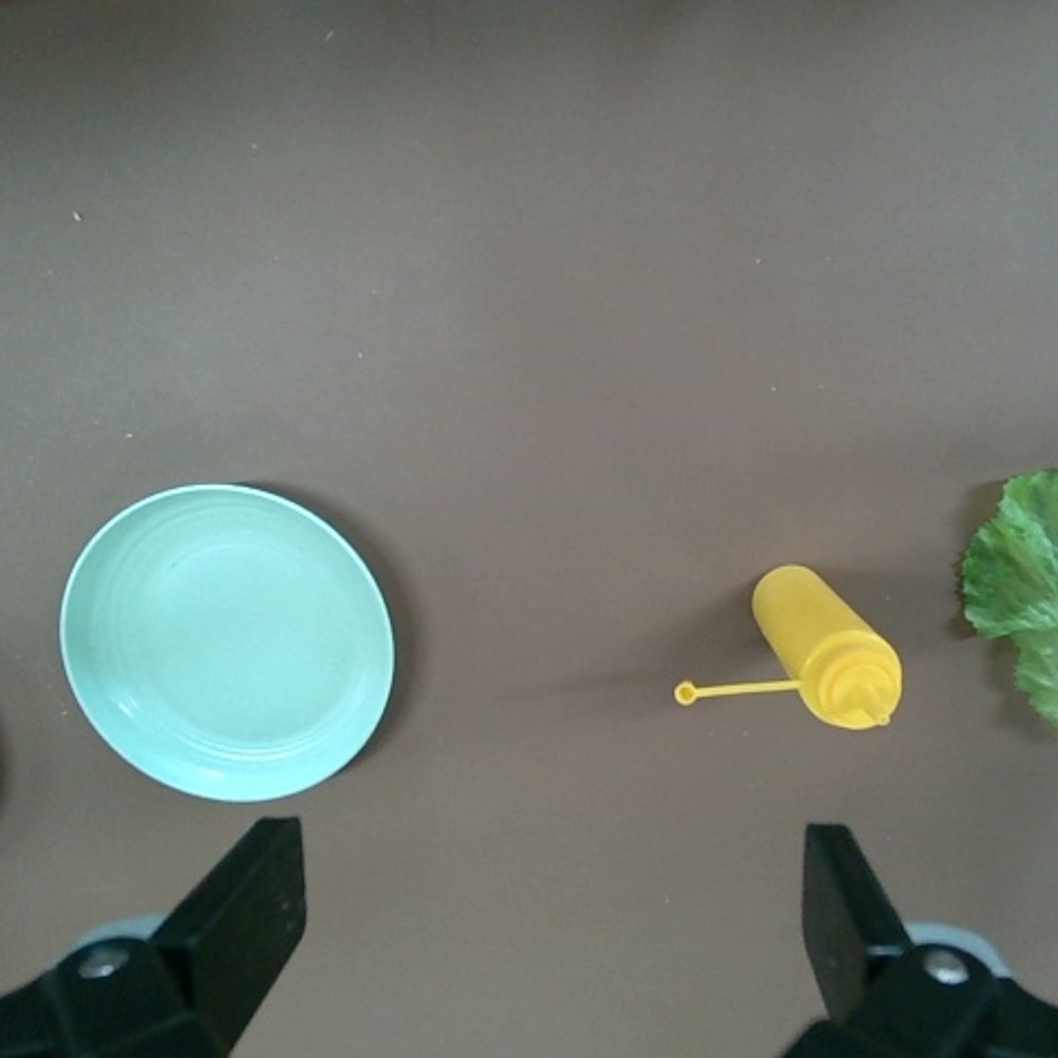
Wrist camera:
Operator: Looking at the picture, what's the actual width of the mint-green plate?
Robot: 0.198 m
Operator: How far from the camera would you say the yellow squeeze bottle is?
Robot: 0.385 m
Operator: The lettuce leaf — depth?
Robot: 0.507 m
